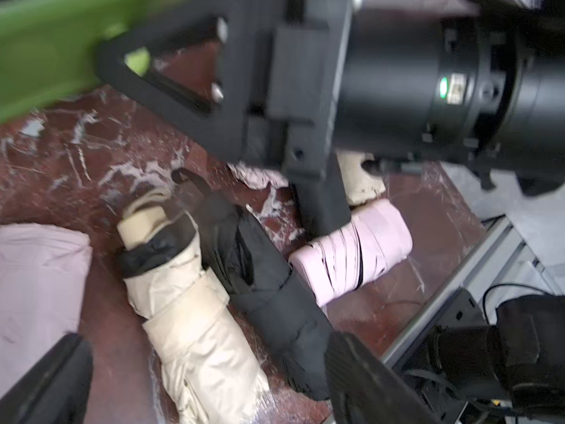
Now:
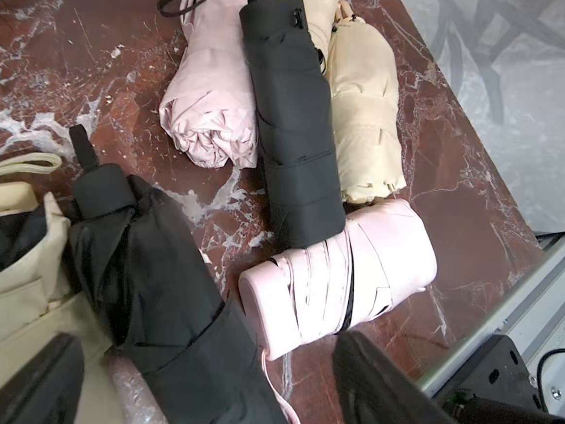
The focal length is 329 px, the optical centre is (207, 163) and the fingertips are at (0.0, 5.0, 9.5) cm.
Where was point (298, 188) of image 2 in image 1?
[320, 196]
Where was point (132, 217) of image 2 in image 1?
[238, 219]
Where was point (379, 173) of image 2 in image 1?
[368, 182]
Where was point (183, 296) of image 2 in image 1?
[271, 262]
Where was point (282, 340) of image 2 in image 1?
[322, 294]
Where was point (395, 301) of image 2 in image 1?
[389, 265]
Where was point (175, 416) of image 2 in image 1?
[274, 331]
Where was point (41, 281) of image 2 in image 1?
[198, 258]
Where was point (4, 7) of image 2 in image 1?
[113, 93]
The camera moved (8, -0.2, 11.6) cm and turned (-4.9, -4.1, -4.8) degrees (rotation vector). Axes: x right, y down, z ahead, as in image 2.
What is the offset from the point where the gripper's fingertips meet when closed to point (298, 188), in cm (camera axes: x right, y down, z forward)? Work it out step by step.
In image 1: (320, 196)
Lens distortion: small
With the camera's turn undone = (320, 196) rotated by (4.9, 4.1, 4.8) degrees = (344, 179)
Parallax in x = 344 - 298 = 46 px
Pixels from centre = 344 - 207 = 137 px
Depth = (focal length * move right - pixels from centre * move ahead) / parallax = (329 * 8 - 137 * 11.6) / 46 = (2632 - 1589.2) / 46 = 1042.8 / 46 = 22.7 cm
Right of the camera = (x - centre x) * depth / focal length = (298 - 207) * 22.7 / 329 = 6.3 cm
Down from the camera = (y - centre y) * depth / focal length = (188 - 163) * 22.7 / 329 = 1.7 cm
From the fingertips = (right, down, depth) - fingertips = (6.3, 1.7, 22.7) - (0.0, 5.0, 9.5) = (6.3, -3.3, 13.2) cm
Between the fingers? no
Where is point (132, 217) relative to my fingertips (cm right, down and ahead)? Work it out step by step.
In image 1: (238, 219)
Lens distortion: small
With the camera's turn undone = (238, 219) rotated by (4.9, 4.1, 4.8) degrees = (258, 194)
Parallax in x = 258 - 132 = 126 px
Pixels from centre = 258 - 207 = 51 px
Depth = (focal length * move right - pixels from centre * move ahead) / parallax = (329 * 8 - 51 * 11.6) / 126 = (2632 - 591.6) / 126 = 2040.4 / 126 = 16.2 cm
Right of the camera ≈ -3.7 cm
Down from the camera ≈ 2.5 cm
From the fingertips = (right, down, depth) - fingertips = (-3.7, 2.5, 16.2) - (0.0, 5.0, 9.5) = (-3.7, -2.5, 6.7) cm
Between the fingers? no
